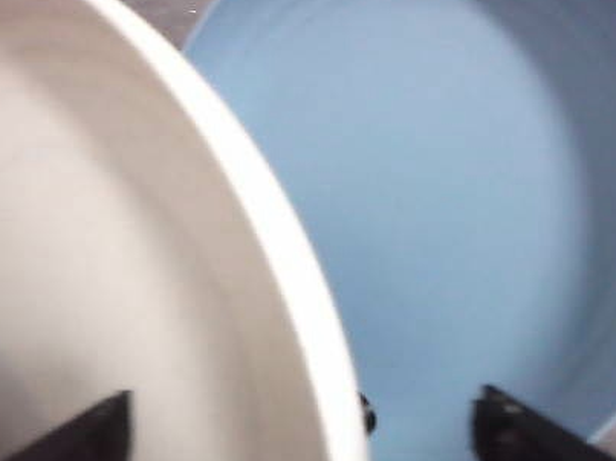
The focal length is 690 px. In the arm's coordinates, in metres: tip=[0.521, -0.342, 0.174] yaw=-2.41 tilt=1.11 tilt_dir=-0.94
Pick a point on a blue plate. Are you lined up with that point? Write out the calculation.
Blue plate: at (465, 103)
Where the gripper would land, going straight down: (304, 412)
Offset right in the image ~ 0.057 m
Offset up in the image ~ 0.131 m
Image right, in the arm's axes = (cos(yaw), sin(yaw)) = (cos(-2.41), sin(-2.41)) = (-0.744, -0.668)
Image up, in the arm's axes = (-sin(yaw), cos(yaw)) = (0.668, -0.744)
Move = offset right * image right + offset up * image up = 0.057 * (-0.744, -0.668) + 0.131 * (0.668, -0.744) = (0.045, -0.136) m
Target = tip + move = (0.521, -0.342) + (0.045, -0.136) = (0.566, -0.478) m
Length of the move = sqrt(0.045**2 + (-0.136)**2) = 0.143 m
Lined up (within 0.02 m)? 0.143 >= 0.02, so no
